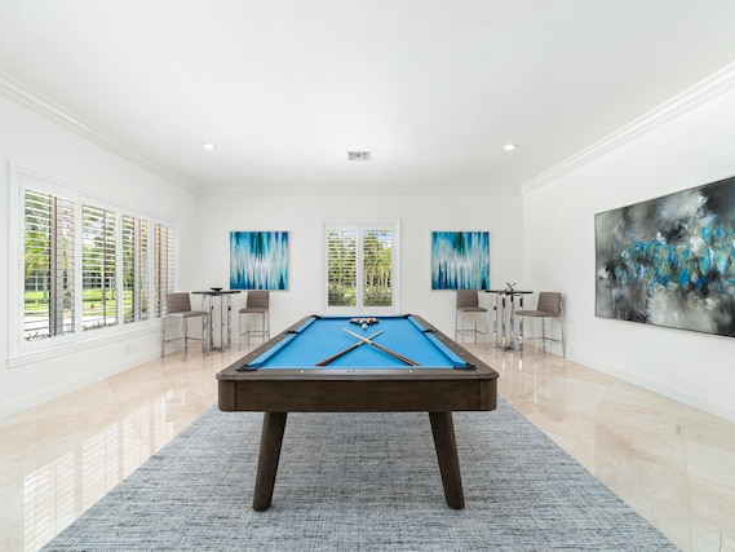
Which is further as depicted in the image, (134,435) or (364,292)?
(364,292)

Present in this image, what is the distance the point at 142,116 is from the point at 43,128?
0.85 meters

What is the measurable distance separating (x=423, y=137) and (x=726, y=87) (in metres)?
2.53

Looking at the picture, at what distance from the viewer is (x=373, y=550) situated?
1448mm

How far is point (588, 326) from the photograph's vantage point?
451 cm

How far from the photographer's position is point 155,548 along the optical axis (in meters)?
1.46

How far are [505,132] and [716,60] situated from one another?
163 centimetres

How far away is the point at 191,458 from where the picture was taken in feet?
7.19

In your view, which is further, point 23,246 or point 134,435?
point 23,246

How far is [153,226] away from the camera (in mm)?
4909

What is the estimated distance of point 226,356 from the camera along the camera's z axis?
16.7 feet

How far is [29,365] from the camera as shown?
10.1ft

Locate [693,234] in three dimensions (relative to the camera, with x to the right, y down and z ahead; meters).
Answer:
(2.90, -0.37, 3.07)

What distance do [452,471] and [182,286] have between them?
5.32 metres

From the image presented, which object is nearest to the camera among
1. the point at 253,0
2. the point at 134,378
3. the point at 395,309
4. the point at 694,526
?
the point at 694,526

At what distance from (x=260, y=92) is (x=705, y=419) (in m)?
4.60

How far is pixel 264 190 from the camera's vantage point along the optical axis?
602 cm

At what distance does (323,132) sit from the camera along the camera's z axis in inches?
147

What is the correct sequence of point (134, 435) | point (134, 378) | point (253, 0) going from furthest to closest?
point (134, 378)
point (134, 435)
point (253, 0)

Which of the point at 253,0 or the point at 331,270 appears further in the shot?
the point at 331,270

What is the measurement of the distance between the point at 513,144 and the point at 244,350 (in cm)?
479

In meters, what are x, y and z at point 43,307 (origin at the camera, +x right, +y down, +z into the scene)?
(-3.08, 0.30, 3.26)

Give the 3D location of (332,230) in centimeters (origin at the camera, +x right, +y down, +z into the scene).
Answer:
(-62, -81, 614)
